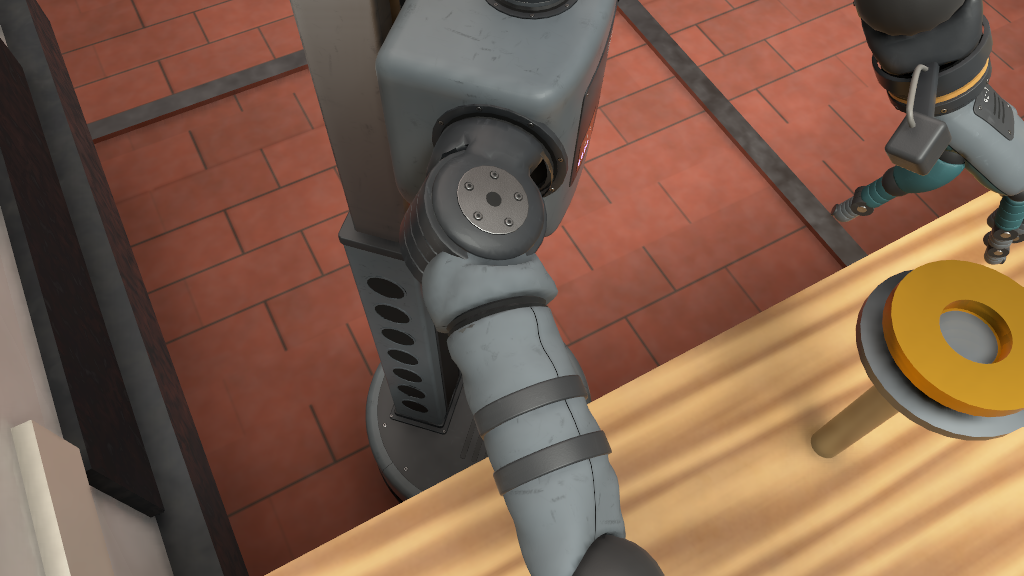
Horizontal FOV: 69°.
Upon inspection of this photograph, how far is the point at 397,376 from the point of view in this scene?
1231 millimetres

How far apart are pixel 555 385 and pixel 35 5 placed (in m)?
1.738

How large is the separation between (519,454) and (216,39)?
2131 mm

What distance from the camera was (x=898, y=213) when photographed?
77.39 inches

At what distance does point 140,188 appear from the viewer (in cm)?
193.8

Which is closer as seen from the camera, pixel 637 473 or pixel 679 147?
pixel 637 473

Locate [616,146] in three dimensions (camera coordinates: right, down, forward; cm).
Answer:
(29.0, -39.2, 205.0)

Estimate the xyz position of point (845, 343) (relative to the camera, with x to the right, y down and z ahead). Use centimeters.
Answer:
(34.9, 5.8, 77.4)

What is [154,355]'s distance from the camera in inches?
47.99

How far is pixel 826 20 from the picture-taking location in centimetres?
231.9

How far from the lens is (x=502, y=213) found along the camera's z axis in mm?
505

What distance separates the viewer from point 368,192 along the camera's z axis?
0.791 m

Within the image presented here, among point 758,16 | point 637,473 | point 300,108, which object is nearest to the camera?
point 637,473

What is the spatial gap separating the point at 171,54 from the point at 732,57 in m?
1.666

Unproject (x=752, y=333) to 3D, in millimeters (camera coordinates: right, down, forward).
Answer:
(253, 48, 777)

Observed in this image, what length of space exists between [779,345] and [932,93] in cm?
38.5

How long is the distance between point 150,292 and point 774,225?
1.579 metres

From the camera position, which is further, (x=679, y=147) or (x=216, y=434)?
(x=679, y=147)

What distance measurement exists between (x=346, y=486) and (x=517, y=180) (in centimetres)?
122.4

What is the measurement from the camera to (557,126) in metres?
0.552

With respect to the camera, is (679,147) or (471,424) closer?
(471,424)

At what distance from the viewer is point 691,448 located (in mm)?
715

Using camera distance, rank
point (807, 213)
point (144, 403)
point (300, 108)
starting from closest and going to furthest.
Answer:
point (144, 403) → point (807, 213) → point (300, 108)
